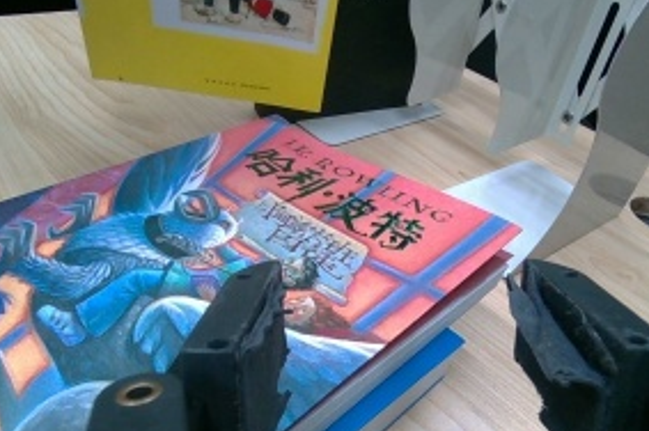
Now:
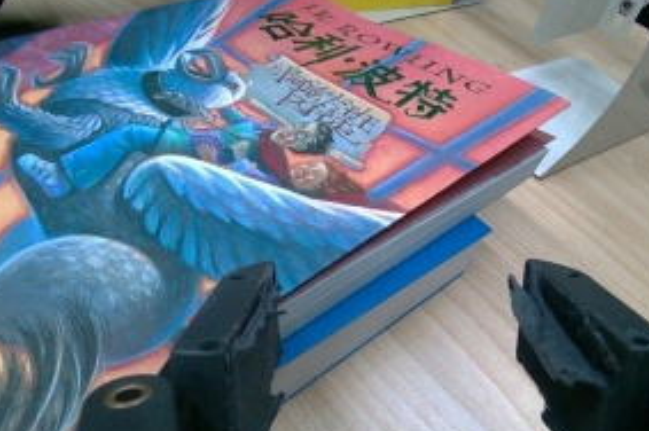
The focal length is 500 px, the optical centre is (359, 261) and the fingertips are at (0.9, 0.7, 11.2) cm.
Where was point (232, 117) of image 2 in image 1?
[227, 255]
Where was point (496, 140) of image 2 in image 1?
[460, 269]
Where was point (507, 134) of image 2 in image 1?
[470, 261]
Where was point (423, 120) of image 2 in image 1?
[396, 251]
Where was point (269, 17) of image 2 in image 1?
[255, 155]
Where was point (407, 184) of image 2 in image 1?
[385, 316]
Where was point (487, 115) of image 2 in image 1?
[451, 244]
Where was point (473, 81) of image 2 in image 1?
[437, 211]
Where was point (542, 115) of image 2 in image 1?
[500, 241]
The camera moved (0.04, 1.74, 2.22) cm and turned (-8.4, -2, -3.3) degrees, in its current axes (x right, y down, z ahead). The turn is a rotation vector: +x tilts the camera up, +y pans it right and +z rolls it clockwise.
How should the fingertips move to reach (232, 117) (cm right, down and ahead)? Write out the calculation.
In image 1: (227, 255)
Lens distortion: small
Corrected for the turn = (227, 255) rotated by (8.4, 2, 3.3) degrees = (247, 174)
Parallax in y = 174 − 117 = 57 px
Pixels from centre = 174 − 261 = -87 px
Depth = (focal length × move down − pixels from centre × move ahead) ÷ parallax = (500 × 1.74 − (-87) × 2.22) ÷ 57 = (870 − (-193.14)) ÷ 57 = 1063.14 ÷ 57 = 18.7 cm
Right of the camera = (x − centre x) × depth ÷ focal length = (232 − 359) × 18.7 ÷ 500 = -4.7 cm
Down from the camera = (y − centre y) × depth ÷ focal length = (117 − 261) × 18.7 ÷ 500 = -5.4 cm
Offset = (right, down, depth) − fingertips = (-4.7, -5.4, 18.7) − (0.9, 0.7, 11.2) = (-5.6, -6.1, 7.5) cm
Would closing now pinch that exact spot? no
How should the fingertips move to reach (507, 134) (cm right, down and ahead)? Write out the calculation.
In image 1: (470, 261)
Lens distortion: small
Corrected for the turn = (470, 261) rotated by (8.4, 2, 3.3) degrees = (492, 194)
Parallax in y = 194 − 134 = 60 px
Pixels from centre = 194 − 261 = -67 px
Depth = (focal length × move down − pixels from centre × move ahead) ÷ parallax = (500 × 1.74 − (-67) × 2.22) ÷ 60 = (870 − (-148.74)) ÷ 60 = 1018.74 ÷ 60 = 17.0 cm
Right of the camera = (x − centre x) × depth ÷ focal length = (507 − 359) × 17.0 ÷ 500 = 5.0 cm
Down from the camera = (y − centre y) × depth ÷ focal length = (134 − 261) × 17.0 ÷ 500 = -4.3 cm
Offset = (right, down, depth) − fingertips = (5.0, -4.3, 17.0) − (0.9, 0.7, 11.2) = (4.1, -5.0, 5.8) cm
Would closing now pinch that exact spot? no
